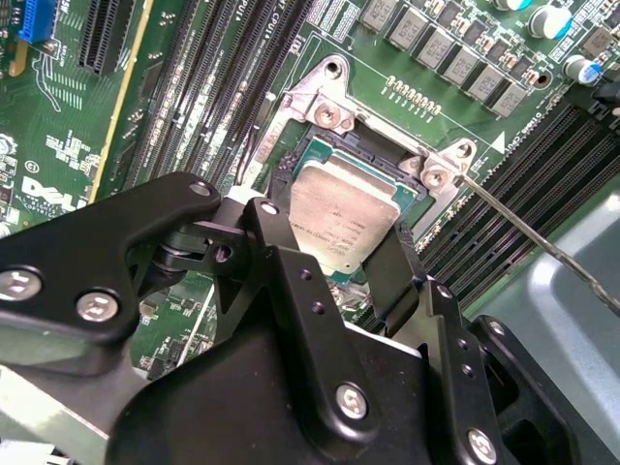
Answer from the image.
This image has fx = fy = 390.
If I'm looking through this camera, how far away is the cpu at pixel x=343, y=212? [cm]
14.6 centimetres
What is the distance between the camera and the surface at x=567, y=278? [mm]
158 millimetres
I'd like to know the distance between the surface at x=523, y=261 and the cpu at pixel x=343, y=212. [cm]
8.6 centimetres
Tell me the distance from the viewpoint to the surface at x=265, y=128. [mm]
137 millimetres
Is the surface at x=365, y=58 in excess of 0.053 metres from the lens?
yes
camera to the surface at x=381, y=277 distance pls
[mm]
144 millimetres
